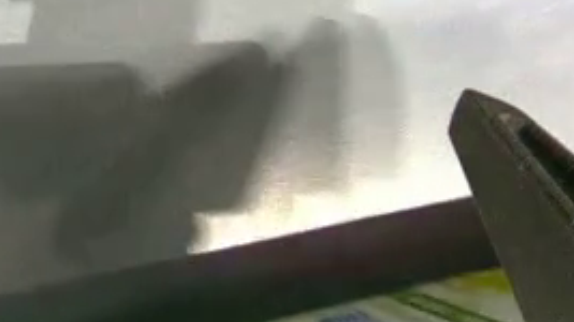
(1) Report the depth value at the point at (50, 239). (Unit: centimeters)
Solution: roughly 17.0cm
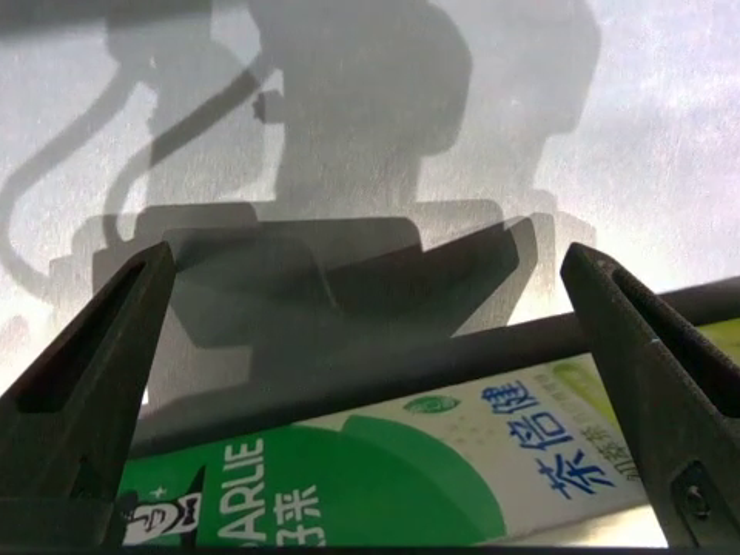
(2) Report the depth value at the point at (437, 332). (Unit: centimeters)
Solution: roughly 15.3cm
